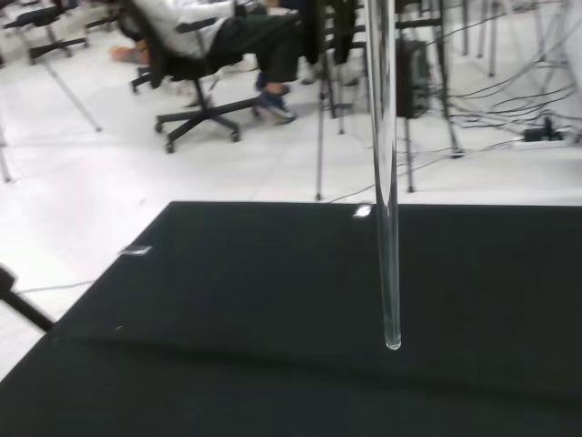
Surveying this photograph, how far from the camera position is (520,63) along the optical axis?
310.8cm

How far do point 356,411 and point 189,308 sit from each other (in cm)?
26.7

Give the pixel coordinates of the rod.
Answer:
(385,181)

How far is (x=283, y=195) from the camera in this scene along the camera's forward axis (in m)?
2.31

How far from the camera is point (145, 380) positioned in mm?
606

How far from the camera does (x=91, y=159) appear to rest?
299.3 centimetres

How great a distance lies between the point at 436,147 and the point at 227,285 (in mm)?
1936

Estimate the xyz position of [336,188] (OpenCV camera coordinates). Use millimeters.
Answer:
(176, -130, 2300)

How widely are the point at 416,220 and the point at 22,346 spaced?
1.45m

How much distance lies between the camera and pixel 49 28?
189.41 inches

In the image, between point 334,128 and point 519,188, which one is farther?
point 334,128

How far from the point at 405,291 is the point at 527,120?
2.15m

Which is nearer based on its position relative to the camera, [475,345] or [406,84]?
[475,345]

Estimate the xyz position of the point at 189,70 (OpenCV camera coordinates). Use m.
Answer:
(-0.522, -0.747, 2.799)

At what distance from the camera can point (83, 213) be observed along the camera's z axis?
2470mm

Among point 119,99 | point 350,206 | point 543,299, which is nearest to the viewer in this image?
point 543,299

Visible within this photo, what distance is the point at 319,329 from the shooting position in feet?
2.06

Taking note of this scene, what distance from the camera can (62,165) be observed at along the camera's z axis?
298.7 cm
